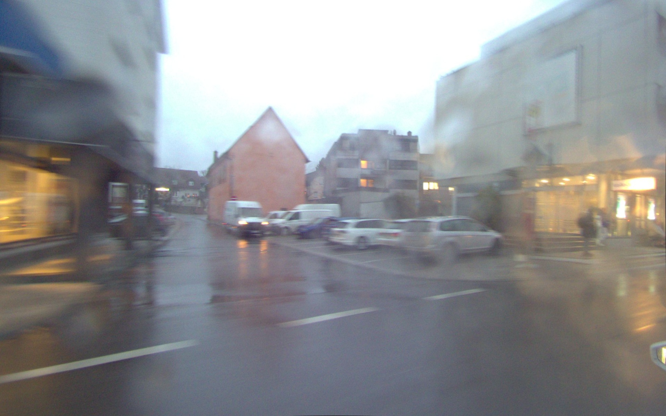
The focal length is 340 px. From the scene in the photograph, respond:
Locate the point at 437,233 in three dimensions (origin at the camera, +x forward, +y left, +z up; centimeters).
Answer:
(1156, -346, -76)

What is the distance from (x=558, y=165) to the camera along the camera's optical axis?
18004 millimetres

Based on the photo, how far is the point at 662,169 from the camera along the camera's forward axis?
623 inches

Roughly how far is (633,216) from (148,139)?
24.1 m

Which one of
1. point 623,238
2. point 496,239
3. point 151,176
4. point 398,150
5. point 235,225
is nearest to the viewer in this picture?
point 496,239

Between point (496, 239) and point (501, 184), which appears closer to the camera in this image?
point (496, 239)

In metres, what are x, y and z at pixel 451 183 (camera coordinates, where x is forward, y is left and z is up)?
(24.52, -8.32, 1.84)

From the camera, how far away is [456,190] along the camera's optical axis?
79.4 ft

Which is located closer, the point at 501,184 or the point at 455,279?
the point at 455,279

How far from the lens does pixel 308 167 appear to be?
44340mm

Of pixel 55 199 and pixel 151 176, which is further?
pixel 151 176

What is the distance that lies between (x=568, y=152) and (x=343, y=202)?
2583 centimetres

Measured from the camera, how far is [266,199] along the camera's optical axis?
120 ft

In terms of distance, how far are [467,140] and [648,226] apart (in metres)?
10.5

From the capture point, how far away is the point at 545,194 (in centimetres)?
1747

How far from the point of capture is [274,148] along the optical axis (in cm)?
3680

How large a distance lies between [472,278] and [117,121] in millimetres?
10687

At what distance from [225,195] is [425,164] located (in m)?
32.1

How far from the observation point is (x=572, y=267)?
31.1 ft

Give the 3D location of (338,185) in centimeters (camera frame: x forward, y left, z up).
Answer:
(5187, -37, 369)

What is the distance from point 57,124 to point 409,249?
10.3 m

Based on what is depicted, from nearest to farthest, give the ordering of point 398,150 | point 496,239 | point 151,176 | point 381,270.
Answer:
point 381,270, point 496,239, point 151,176, point 398,150

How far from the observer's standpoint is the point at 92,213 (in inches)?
309
